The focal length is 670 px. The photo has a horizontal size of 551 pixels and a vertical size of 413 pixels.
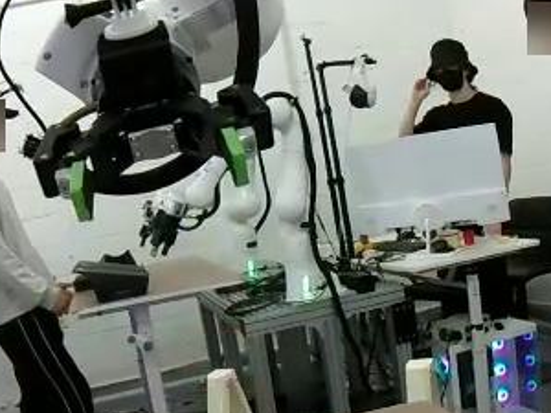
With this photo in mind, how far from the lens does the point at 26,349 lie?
2292 mm

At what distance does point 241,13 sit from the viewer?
525 millimetres

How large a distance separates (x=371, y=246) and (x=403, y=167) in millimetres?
426

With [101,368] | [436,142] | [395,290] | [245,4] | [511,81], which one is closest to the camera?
[245,4]

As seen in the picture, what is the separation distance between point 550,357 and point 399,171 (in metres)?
1.66

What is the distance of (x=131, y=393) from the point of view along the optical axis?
3.91 meters

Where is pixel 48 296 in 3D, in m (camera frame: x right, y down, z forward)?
(-0.780, 0.299, 2.188)

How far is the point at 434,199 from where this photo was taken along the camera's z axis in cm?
256.1

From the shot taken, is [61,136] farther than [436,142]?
No

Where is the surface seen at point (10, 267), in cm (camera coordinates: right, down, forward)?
(-92.0, 19.5, 218.2)

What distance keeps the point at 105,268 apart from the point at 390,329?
1.06 metres

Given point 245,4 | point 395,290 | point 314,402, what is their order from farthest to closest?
point 314,402 > point 395,290 > point 245,4

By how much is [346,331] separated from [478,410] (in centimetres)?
72.3

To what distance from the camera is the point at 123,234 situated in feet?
12.87

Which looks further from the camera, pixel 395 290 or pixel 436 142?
pixel 436 142

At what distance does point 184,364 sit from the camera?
403.8 centimetres

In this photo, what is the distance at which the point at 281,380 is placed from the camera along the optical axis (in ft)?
9.39

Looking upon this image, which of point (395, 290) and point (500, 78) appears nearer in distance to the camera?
point (395, 290)

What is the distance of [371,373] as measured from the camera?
111.71 inches

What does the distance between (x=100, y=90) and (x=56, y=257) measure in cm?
357.3

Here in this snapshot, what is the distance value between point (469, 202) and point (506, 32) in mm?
2176

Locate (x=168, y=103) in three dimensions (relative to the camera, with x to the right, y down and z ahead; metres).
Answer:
(-0.072, -0.070, 0.444)

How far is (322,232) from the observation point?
2.96 metres
